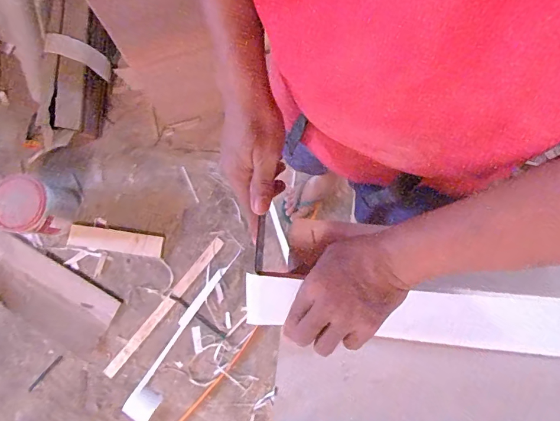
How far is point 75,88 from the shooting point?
1.29 m

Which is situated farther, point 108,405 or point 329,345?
point 108,405

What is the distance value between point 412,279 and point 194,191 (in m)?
1.07

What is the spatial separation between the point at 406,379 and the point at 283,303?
0.542 ft

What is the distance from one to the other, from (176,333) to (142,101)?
80.7 centimetres

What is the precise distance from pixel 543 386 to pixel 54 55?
57.55 inches

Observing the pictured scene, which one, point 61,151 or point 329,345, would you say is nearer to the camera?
point 329,345

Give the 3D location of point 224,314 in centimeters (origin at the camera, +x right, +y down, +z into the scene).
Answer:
(-17.8, 33.3, 124.0)

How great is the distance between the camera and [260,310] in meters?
0.44

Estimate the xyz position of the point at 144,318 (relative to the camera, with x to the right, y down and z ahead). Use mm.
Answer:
(-431, 343, 1236)

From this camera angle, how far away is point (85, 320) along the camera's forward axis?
1.25 meters

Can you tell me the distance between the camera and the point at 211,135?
1.40 m

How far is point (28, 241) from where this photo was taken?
49.73 inches

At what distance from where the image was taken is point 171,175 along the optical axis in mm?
1359

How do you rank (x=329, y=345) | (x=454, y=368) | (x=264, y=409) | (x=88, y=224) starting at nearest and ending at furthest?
(x=329, y=345) < (x=454, y=368) < (x=264, y=409) < (x=88, y=224)

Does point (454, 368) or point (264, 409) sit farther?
point (264, 409)

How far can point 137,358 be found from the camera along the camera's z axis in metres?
1.21

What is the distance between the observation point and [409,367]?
447mm

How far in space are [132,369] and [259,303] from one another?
0.95 m

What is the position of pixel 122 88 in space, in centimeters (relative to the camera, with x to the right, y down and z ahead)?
(-55.9, -43.3, 138.1)

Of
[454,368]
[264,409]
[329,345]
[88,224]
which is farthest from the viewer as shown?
[88,224]

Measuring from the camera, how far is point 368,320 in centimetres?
38.5

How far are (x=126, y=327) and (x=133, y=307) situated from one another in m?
0.06
